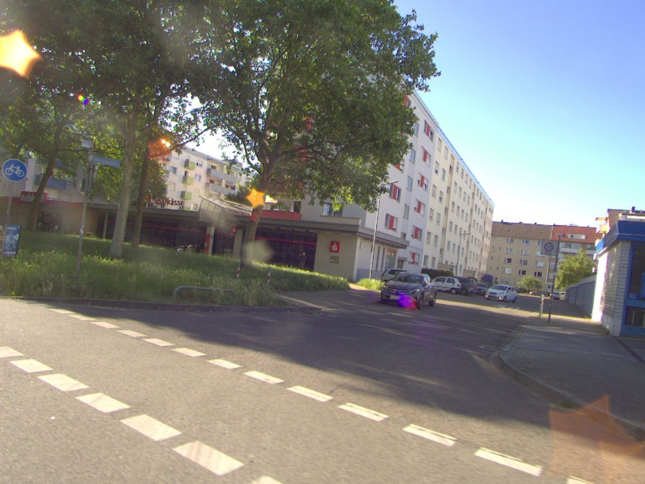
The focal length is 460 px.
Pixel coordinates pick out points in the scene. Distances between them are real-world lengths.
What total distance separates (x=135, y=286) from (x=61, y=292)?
64.1 inches

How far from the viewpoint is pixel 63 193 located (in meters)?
64.7

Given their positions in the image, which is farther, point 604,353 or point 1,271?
point 604,353

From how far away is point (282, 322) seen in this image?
10799 mm

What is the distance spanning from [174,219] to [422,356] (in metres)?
39.2

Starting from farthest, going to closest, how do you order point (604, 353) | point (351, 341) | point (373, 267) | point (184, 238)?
point (184, 238) > point (373, 267) > point (604, 353) > point (351, 341)

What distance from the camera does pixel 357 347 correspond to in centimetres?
862

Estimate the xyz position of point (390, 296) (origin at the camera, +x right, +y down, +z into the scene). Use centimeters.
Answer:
(292, 227, 1962)

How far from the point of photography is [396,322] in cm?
1403

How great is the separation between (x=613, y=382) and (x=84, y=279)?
10878 mm

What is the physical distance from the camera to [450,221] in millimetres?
65622

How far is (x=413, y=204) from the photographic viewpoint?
4871cm

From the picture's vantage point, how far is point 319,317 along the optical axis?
13.0 m

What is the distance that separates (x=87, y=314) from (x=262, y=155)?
1710 centimetres

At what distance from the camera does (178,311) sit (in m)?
10.5

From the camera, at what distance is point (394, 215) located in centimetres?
4342

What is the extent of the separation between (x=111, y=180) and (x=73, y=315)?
29509 millimetres

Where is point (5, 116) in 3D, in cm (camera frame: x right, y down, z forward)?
(-1463, -556, 2084)

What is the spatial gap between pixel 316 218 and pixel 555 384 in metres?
32.7

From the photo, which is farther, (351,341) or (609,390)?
(351,341)

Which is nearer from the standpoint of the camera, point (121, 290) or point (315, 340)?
point (315, 340)

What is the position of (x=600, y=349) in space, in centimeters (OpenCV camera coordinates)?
(806, 300, 1331)

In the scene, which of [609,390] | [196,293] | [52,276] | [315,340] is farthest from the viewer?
[196,293]
